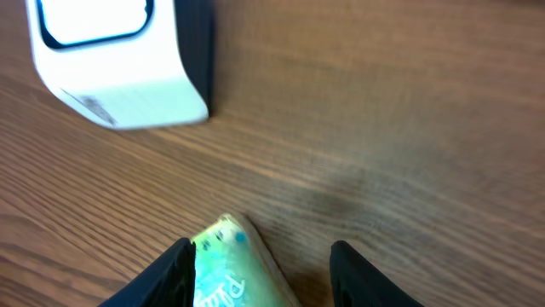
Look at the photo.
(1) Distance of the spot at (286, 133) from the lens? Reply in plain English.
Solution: About 7.0 in.
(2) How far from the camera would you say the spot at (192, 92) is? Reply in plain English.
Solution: Looks like 6.4 in.
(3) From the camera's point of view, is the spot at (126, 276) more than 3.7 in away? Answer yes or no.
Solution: Yes.
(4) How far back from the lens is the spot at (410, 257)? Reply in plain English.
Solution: About 5.7 in from the camera.
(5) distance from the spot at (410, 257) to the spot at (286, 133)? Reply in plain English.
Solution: Approximately 3.9 in.
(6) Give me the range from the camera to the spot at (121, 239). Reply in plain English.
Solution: I'd estimate 7.2 in.
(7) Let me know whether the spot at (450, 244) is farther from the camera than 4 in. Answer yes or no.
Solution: Yes.
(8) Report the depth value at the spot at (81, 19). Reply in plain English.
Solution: Approximately 5.8 in.
